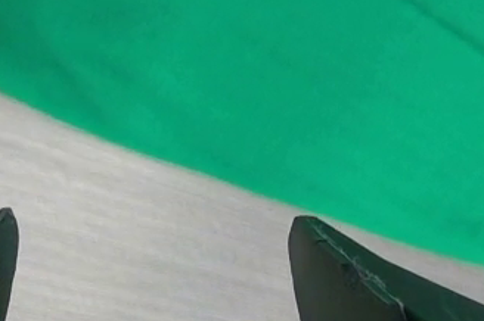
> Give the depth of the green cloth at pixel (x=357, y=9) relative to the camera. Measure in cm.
27.2 centimeters
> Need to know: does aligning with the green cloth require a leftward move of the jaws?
no
